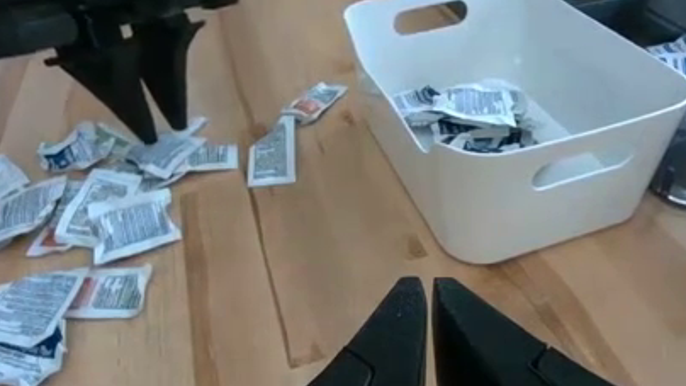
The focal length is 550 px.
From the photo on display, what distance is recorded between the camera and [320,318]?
0.283 meters

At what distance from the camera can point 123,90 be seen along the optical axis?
36.9cm

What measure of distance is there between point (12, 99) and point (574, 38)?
18.13 inches

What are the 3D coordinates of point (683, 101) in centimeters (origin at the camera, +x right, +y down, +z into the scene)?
(16.1, -4.3, 25.1)

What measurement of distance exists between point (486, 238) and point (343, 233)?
0.288ft

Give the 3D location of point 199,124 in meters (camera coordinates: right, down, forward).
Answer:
(-0.109, -0.051, 0.436)

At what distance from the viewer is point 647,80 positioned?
28.9cm

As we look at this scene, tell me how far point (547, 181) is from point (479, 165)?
0.174ft

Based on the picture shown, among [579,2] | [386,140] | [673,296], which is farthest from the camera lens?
[579,2]

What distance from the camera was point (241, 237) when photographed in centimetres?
33.6

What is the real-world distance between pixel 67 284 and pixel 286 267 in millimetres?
118

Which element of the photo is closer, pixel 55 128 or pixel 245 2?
pixel 55 128

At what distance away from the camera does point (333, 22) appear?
561 mm

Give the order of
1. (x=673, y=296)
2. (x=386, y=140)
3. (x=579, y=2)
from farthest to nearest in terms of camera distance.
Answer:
(x=579, y=2) > (x=386, y=140) > (x=673, y=296)

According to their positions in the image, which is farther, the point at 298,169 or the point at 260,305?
the point at 298,169

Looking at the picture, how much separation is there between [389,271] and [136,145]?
0.216m

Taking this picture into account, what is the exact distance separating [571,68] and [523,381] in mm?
337

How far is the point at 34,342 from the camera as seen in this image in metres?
0.282

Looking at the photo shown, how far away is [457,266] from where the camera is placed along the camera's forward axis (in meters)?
0.299

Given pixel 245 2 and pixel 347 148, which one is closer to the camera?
pixel 347 148

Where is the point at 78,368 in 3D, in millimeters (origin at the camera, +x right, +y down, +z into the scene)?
(-129, 86, 277)

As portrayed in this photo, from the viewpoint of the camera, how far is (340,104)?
1.447 ft

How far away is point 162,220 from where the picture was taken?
0.348 m
